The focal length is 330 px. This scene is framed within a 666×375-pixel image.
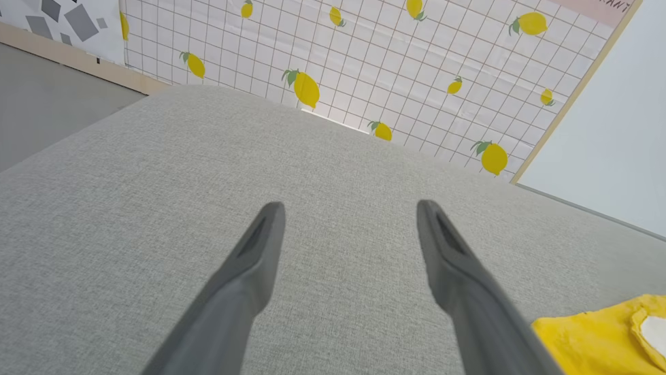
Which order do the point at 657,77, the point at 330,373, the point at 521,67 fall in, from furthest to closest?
the point at 657,77
the point at 521,67
the point at 330,373

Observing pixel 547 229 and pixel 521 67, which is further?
pixel 521 67

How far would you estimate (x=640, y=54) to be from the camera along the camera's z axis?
89.4cm

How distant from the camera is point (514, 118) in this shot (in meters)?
0.886

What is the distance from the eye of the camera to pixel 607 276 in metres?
0.333

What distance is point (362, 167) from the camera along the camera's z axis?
371mm

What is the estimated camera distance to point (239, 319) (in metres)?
0.071

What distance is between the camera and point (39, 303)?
18.0cm

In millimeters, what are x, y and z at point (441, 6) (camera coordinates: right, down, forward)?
(258, -432, 779)

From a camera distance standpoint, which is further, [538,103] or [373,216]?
[538,103]

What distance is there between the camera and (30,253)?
0.201 metres

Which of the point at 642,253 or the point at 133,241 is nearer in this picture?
the point at 133,241

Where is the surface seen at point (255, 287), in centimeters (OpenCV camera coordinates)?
(-1.8, 2.3, 7.8)

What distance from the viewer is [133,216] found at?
0.782ft

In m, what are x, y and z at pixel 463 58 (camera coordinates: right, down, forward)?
(0.330, -0.327, 0.831)

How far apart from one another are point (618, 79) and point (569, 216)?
0.813 metres

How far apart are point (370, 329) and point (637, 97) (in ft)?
3.994

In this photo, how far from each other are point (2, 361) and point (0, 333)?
0.016 metres

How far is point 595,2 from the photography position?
0.719m

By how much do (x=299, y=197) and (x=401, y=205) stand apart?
0.339 ft

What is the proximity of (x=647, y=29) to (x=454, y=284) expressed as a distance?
123.2cm

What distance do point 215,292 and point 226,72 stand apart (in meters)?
0.993

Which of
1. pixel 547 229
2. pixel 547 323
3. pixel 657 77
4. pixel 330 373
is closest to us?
pixel 330 373
